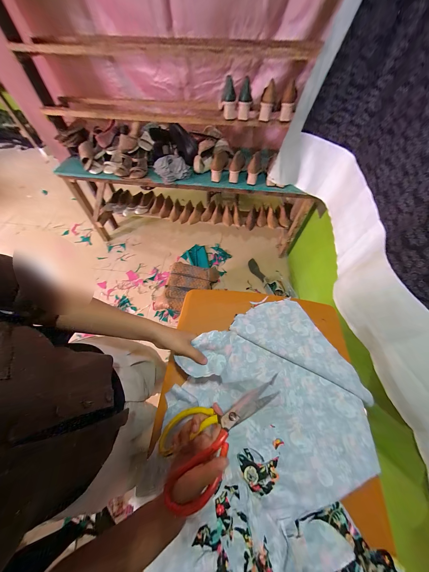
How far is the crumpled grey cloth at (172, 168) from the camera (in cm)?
105.4
